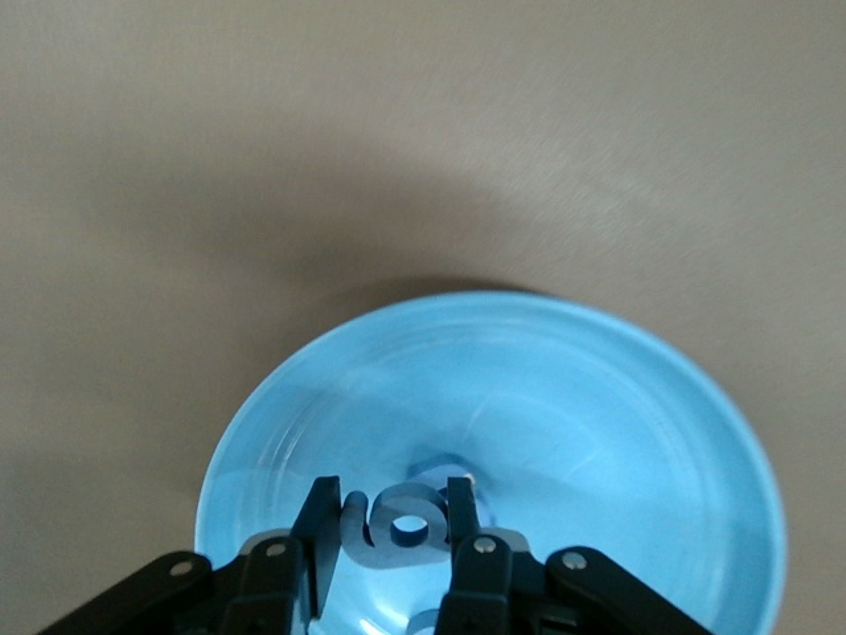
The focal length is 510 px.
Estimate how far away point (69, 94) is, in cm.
16.8
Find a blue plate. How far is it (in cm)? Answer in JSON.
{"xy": [600, 442], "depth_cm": 18.3}
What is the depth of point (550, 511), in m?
0.19
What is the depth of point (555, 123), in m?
0.16
